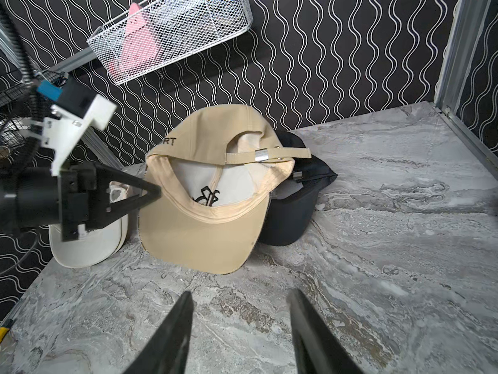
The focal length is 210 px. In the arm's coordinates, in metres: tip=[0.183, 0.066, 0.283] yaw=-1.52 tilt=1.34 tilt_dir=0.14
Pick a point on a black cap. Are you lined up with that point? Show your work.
Black cap: at (293, 207)
Going straight down, the gripper lands: below the picture
Error right in the picture ≈ 0.022 m
Error up in the picture ≈ 0.244 m
Picture right, in the arm's axes = (cos(yaw), sin(yaw)) = (cos(-1.52), sin(-1.52)) = (0.051, -0.999)
Picture up, in the arm's axes = (-sin(yaw), cos(yaw)) = (0.999, 0.051)
Move = error right * picture right + error up * picture up = 0.022 * (0.051, -0.999) + 0.244 * (0.999, 0.051) = (0.245, -0.010) m
New position = tip + move = (0.183, 0.066) + (0.245, -0.010) = (0.428, 0.056) m
Distance to move = sqrt(0.245^2 + (-0.010)^2) = 0.245 m
Lined up (within 0.02 m)? 0.245 >= 0.02, so no
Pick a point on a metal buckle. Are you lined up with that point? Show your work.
Metal buckle: at (262, 155)
Going straight down, the gripper lands: below the picture
Error right in the picture ≈ -0.007 m
Error up in the picture ≈ 0.272 m
Picture right, in the arm's axes = (cos(yaw), sin(yaw)) = (cos(-1.52), sin(-1.52)) = (0.051, -0.999)
Picture up, in the arm's axes = (-sin(yaw), cos(yaw)) = (0.999, 0.051)
Move = error right * picture right + error up * picture up = -0.007 * (0.051, -0.999) + 0.272 * (0.999, 0.051) = (0.271, 0.021) m
New position = tip + move = (0.183, 0.066) + (0.271, 0.021) = (0.454, 0.087) m
Distance to move = sqrt(0.271^2 + 0.021^2) = 0.272 m
Lined up (within 0.02 m)? 0.272 >= 0.02, so no
